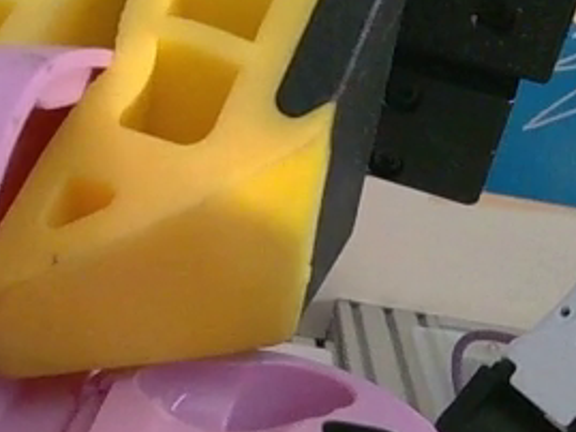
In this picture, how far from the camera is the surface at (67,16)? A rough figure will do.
The depth is 9 cm.
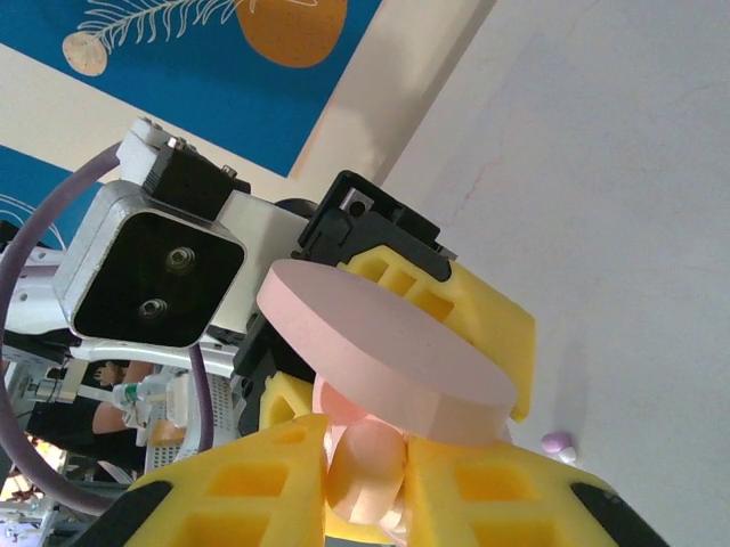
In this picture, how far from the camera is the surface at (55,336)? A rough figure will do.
The depth is 41 cm.
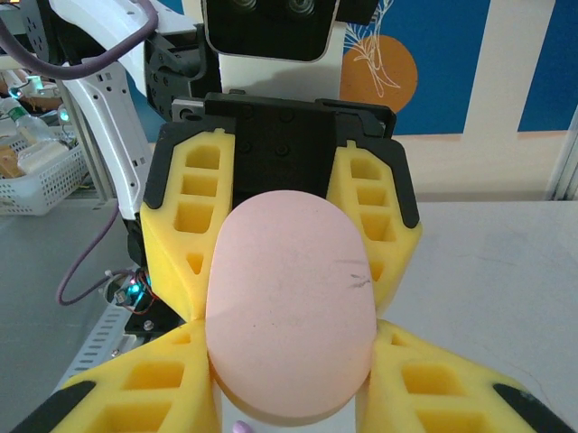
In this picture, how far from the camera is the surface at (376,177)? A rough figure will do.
The depth is 12 cm.
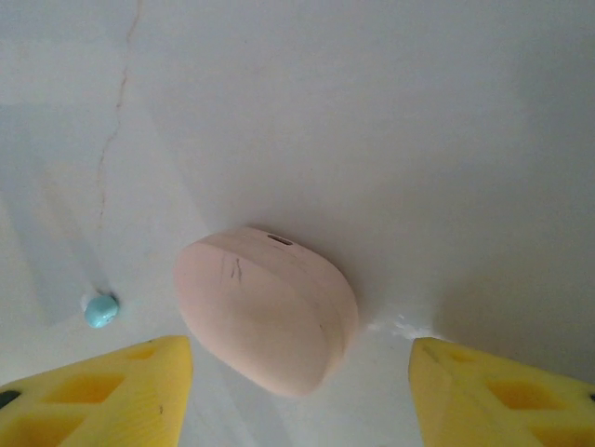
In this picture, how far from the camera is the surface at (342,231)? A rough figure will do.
The depth is 11 cm.
